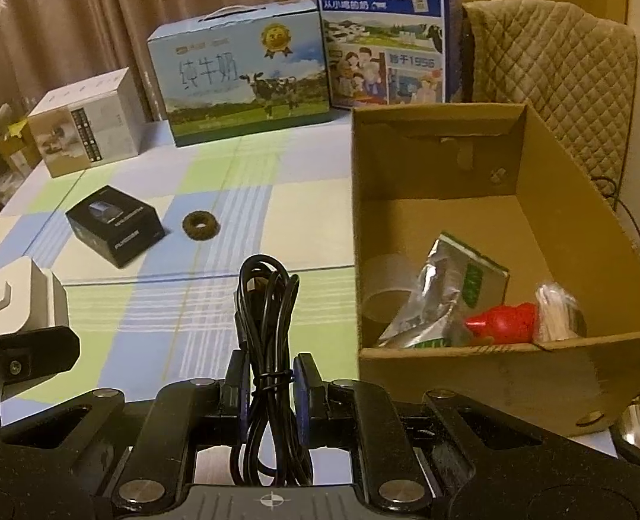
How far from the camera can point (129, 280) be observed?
49.3 centimetres

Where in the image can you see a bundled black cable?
[267, 321]

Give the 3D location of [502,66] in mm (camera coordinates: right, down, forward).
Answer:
(342, -349, 710)

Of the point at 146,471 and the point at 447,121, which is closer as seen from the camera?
the point at 146,471

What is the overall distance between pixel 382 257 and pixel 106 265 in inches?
13.30

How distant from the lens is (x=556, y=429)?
0.937ft

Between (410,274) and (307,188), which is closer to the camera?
(410,274)

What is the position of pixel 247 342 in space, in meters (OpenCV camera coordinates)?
(-0.024, 0.027, 0.145)

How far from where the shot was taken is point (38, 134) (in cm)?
64.4

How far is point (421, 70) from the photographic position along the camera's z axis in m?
0.644

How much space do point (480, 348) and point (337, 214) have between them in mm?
344

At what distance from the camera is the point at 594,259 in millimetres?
335

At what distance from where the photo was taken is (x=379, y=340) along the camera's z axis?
0.376m

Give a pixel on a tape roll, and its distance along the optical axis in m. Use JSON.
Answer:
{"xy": [382, 292], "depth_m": 0.398}

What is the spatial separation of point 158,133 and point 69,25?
42.47 inches

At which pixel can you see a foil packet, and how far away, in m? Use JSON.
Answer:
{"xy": [439, 297], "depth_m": 0.376}

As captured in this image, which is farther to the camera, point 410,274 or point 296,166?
point 296,166

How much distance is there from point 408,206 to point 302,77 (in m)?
0.297

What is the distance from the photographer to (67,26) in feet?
4.383

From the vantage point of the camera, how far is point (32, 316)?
15.1cm
